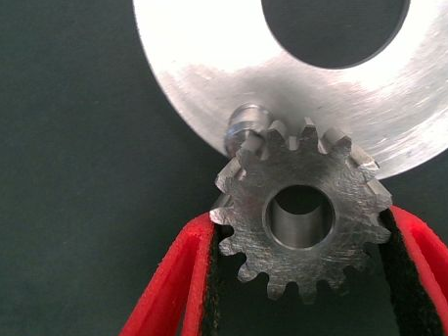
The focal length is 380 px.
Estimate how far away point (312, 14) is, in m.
0.130
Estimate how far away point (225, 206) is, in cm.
8.5
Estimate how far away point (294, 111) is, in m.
0.132
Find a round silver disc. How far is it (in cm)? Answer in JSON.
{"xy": [405, 104], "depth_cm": 13.1}
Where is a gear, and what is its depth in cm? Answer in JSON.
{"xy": [302, 249], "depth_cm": 8.5}
